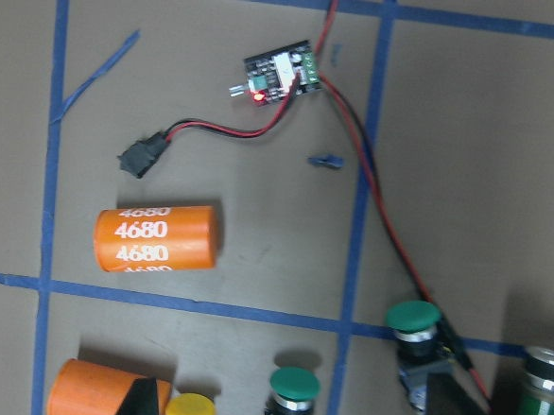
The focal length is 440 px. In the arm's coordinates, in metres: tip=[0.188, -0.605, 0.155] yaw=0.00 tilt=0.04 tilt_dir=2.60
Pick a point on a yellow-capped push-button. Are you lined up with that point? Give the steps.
Yellow-capped push-button: pixel (191, 411)
Going straight down, the gripper lands at: (280, 279)
Offset right in the image ≈ -0.069 m
Offset up in the image ≈ -0.096 m
Image right, in the arm's axes = (cos(yaw), sin(yaw)) = (cos(0.00), sin(0.00)) = (1.000, 0.000)
Image up, in the arm's axes = (-sin(yaw), cos(yaw)) = (0.000, 1.000)
Move = offset right * image right + offset up * image up = -0.069 * (1.000, 0.000) + (-0.096) * (0.000, 1.000) = (-0.069, -0.096) m
Goal = tip + move = (0.188, -0.605) + (-0.069, -0.096) = (0.119, -0.701) m
Length of the move = sqrt((-0.069)^2 + (-0.096)^2) = 0.118 m
Lined up (within 0.02 m)? 0.118 >= 0.02, so no
